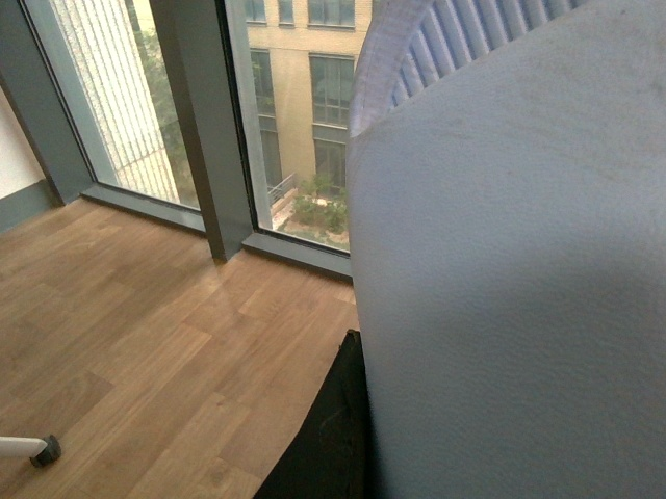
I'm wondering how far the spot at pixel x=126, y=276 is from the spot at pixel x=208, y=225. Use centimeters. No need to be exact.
28 cm.
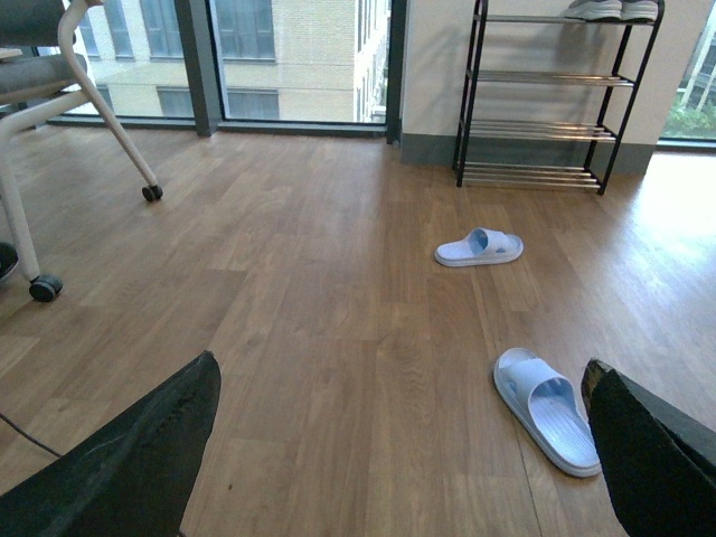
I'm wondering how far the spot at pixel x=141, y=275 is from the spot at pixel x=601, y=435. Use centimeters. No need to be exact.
109 cm.
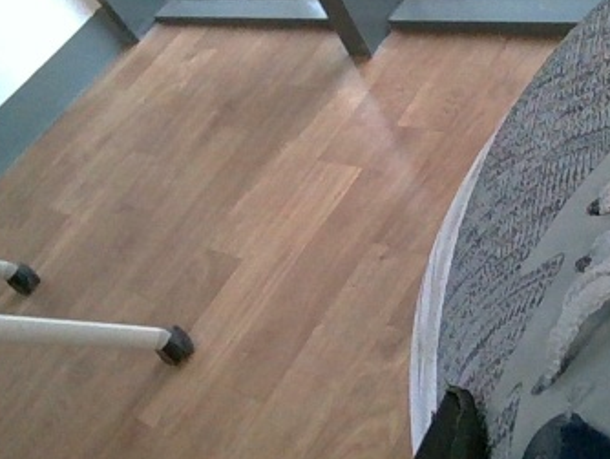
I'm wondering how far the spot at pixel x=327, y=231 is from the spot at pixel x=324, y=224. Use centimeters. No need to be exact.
2 cm.
